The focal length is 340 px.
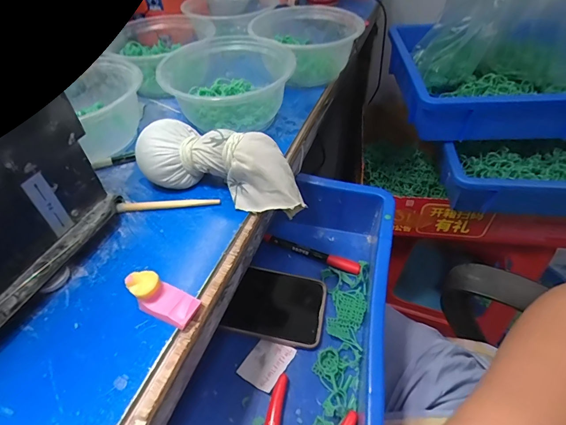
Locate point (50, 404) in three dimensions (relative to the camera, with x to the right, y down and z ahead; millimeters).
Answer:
(-129, 107, 191)

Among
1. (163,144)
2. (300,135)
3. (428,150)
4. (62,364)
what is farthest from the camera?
(428,150)

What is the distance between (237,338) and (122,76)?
0.300m

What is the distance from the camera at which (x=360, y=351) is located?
1.116 feet

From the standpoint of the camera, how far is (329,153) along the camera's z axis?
104.7 centimetres

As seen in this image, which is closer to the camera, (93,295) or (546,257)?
(93,295)

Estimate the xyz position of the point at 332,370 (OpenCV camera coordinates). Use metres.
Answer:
(0.047, 0.151, 0.329)

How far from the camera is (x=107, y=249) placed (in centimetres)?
26.5

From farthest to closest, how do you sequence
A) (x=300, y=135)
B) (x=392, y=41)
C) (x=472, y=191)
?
1. (x=392, y=41)
2. (x=472, y=191)
3. (x=300, y=135)

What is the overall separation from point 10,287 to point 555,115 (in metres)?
0.628

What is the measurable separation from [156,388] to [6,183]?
150mm

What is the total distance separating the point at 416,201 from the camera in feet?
1.861

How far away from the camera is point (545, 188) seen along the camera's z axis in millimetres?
462

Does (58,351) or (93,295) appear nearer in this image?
(58,351)

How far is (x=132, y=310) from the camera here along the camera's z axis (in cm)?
22.9

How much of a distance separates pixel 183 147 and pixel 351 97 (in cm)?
64.3

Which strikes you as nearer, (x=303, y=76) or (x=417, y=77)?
(x=303, y=76)

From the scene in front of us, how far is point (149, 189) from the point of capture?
12.18 inches

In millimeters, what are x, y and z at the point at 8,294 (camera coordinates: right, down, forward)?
(-179, 54, 224)

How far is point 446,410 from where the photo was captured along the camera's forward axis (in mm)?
310

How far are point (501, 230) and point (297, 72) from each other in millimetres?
434

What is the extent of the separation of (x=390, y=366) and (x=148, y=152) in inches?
12.56

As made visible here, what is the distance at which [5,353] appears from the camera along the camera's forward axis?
21.3 cm
